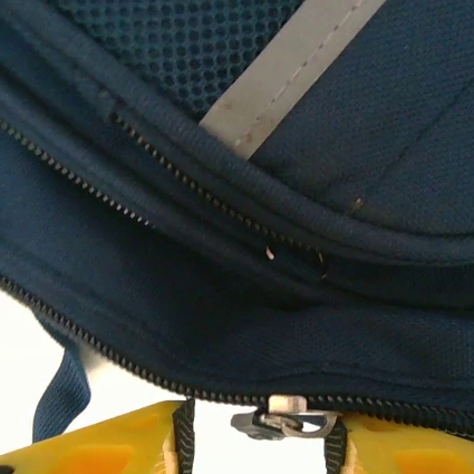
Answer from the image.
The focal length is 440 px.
Which answer, left or right, is the mistaken side of the gripper where the strap at (67, 396) sits in the camera view? -> Right
If the photo were rotated a quarter turn clockwise, would the strap at (67, 396) end up nearer the top or bottom? -> Top
